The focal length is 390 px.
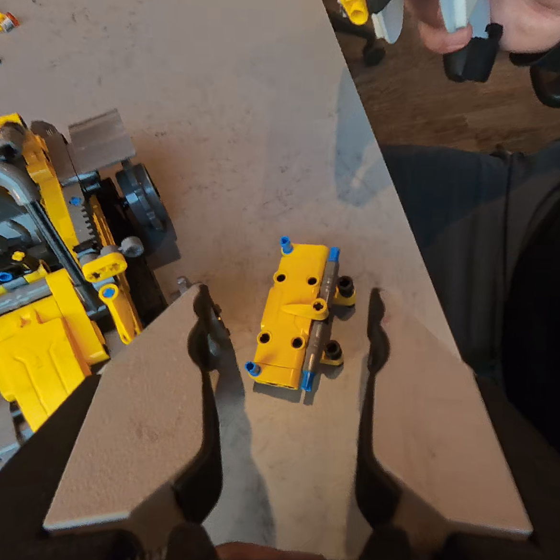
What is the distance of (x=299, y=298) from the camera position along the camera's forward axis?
185 mm

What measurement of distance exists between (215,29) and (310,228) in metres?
0.19

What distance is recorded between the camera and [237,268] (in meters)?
0.22

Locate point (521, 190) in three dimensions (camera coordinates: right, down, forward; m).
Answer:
(0.204, -0.071, 0.330)

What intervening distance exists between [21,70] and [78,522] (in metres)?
0.34

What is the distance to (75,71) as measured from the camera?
300mm

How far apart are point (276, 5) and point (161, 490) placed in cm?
36.4

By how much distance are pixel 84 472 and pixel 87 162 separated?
5.61 inches

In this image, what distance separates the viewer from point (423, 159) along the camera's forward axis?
36.5 cm

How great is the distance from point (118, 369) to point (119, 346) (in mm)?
70

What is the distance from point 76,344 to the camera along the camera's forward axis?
0.492ft

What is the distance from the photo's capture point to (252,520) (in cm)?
15.5

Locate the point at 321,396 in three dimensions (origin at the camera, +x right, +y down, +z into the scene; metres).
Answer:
(0.020, 0.058, 0.180)

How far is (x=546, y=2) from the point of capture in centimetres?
24.9

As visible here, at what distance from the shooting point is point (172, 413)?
79 mm

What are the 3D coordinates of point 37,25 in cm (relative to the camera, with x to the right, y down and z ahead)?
(-18.5, -19.0, 32.8)

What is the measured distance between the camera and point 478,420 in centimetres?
7.5
